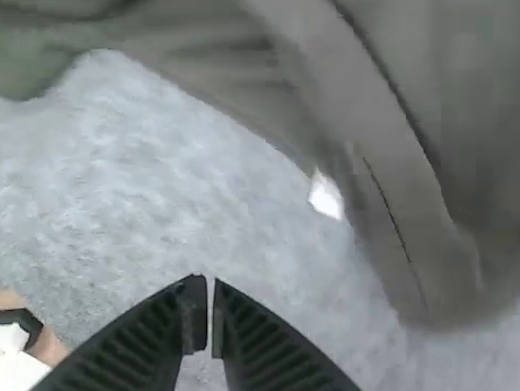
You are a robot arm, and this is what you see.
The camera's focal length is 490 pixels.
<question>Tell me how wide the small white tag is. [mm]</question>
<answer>The small white tag: about 15 millimeters.</answer>
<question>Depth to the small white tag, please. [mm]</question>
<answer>That's 224 millimeters.</answer>
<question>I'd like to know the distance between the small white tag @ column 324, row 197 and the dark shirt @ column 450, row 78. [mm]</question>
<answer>It's about 71 millimeters.</answer>
